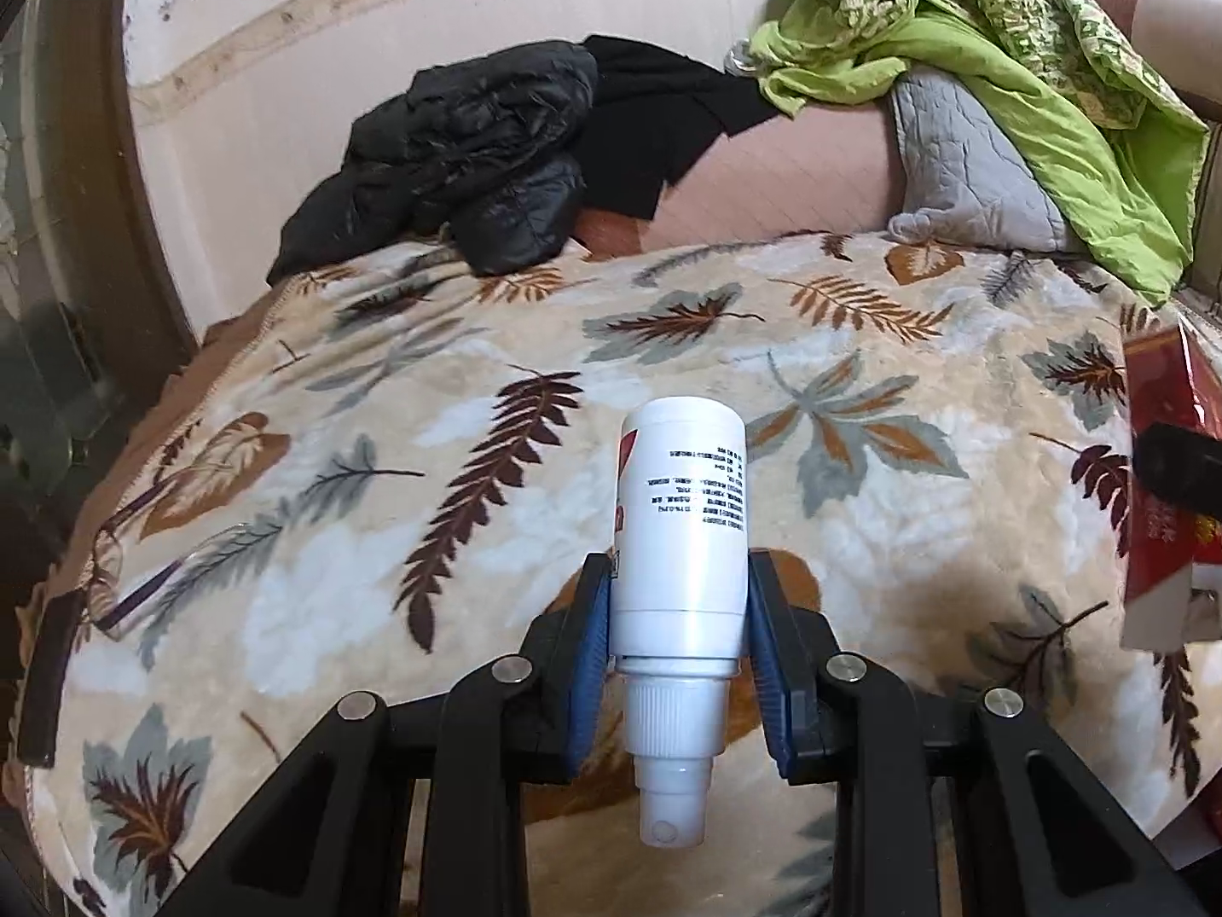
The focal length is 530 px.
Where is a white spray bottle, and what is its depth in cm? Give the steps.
Position in the image: (683, 531)
Edge pixels: (610, 618), (745, 625)
Apparent size = sqrt((745 - 610)**2 + (625 - 618)**2) = 135 px
True size ~ 2.7 cm
Depth = focal length * true size / apparent size = 530 * 2.7 / 135 = 10.6 cm
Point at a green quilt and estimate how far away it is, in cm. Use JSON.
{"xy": [1024, 70], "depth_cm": 50.3}
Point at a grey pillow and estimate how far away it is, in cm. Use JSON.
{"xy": [964, 164], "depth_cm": 54.9}
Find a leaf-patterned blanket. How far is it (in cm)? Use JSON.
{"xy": [427, 479], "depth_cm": 29.0}
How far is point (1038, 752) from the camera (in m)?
0.051
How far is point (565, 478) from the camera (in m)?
0.293
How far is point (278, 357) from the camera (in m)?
0.444
